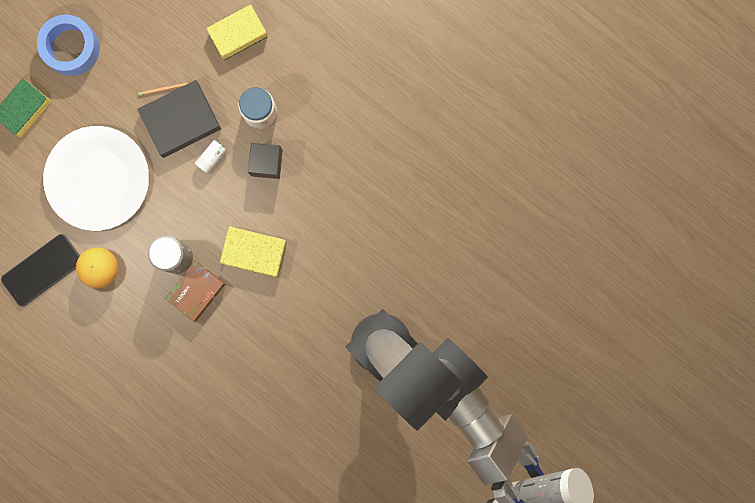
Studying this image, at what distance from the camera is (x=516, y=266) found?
7.279 ft

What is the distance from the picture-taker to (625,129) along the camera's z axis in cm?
223.6

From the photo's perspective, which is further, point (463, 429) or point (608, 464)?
point (608, 464)

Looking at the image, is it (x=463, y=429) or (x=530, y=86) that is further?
(x=530, y=86)

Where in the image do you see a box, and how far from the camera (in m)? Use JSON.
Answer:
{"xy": [179, 119], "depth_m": 2.200}

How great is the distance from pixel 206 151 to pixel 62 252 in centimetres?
34.5

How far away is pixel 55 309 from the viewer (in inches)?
87.06

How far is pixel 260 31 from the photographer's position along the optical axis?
2.210 metres

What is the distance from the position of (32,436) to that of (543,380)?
99.8cm

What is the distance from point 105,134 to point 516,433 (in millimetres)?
999

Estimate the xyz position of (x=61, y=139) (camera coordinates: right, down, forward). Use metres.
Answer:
(-0.617, -0.219, 2.210)

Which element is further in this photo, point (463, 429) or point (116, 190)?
point (116, 190)

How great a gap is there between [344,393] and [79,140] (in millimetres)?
719

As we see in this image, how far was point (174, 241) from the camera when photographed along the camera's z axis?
2.098 m

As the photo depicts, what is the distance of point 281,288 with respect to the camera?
2.215 meters

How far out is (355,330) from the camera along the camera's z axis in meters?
2.177

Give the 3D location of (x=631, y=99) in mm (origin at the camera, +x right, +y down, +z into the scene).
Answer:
(502, -301, 2240)

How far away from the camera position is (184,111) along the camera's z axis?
7.220ft
